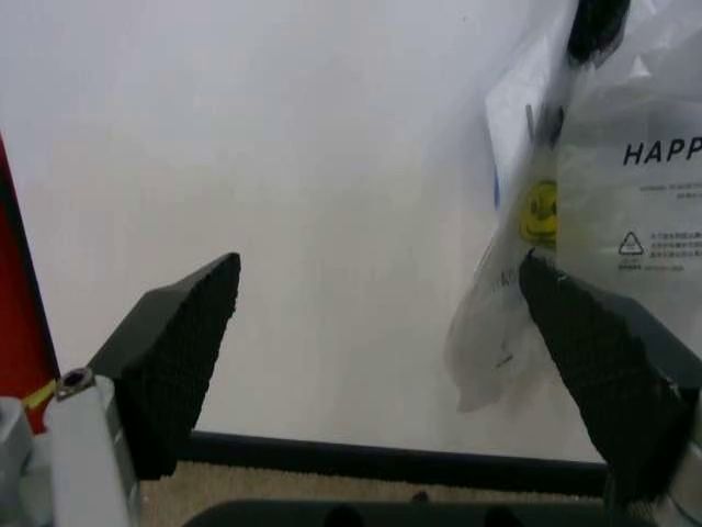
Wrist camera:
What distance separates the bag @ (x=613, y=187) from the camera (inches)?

About 16.8 inches

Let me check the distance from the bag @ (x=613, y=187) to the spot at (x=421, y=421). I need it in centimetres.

About 36.8 centimetres

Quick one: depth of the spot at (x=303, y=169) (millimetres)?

About 496 millimetres

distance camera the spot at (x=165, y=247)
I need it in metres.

About 0.539 metres

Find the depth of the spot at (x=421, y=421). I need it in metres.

About 0.590 metres

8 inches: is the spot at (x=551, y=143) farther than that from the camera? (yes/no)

Yes

